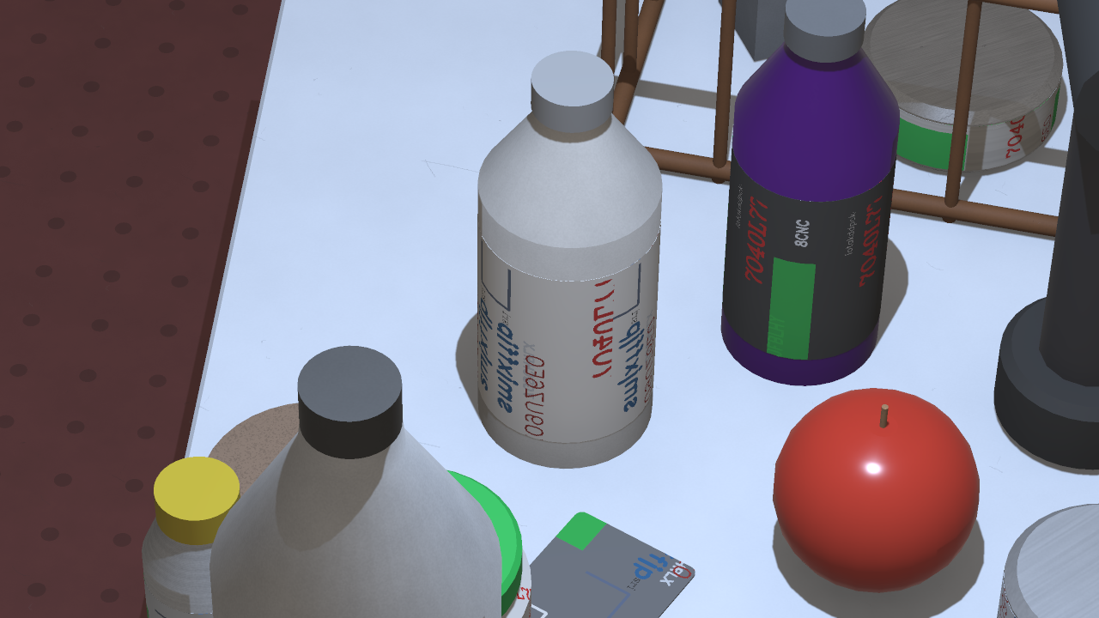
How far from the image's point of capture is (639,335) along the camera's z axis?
58.88 inches

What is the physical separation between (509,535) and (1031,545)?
18.0cm

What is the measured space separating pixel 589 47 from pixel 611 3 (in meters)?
0.116

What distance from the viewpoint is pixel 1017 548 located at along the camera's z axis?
1361 millimetres

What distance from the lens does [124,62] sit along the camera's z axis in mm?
2814

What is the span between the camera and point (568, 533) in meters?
1.506

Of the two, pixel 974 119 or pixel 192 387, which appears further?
pixel 192 387

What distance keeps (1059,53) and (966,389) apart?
0.172 m

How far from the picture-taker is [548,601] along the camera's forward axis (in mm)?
1482

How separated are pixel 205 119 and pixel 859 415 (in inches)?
54.12

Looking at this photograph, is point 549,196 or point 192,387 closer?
point 549,196

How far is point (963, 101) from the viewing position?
1579 mm

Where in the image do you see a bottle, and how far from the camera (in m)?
[567,274], 1.453 m

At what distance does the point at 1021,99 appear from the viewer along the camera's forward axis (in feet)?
5.345

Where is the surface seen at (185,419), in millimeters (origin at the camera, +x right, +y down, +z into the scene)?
(-237, 72, 2573)

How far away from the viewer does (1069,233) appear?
4.824 feet

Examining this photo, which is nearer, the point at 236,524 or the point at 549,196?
the point at 236,524

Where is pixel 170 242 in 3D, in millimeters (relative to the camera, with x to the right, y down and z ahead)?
(-258, -45, 2687)
